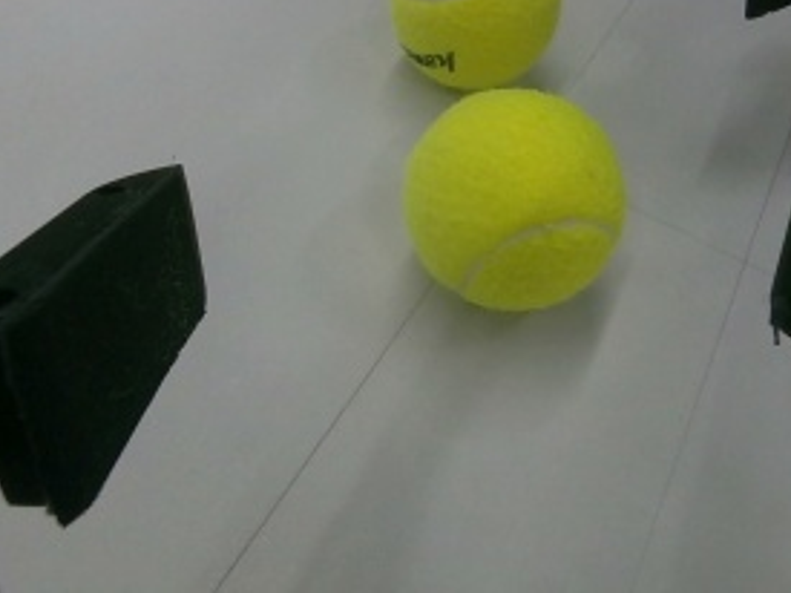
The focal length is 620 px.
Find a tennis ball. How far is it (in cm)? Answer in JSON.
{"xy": [513, 197], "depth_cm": 16.0}
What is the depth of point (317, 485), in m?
0.166
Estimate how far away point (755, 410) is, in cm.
19.4
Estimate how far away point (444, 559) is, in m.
0.159
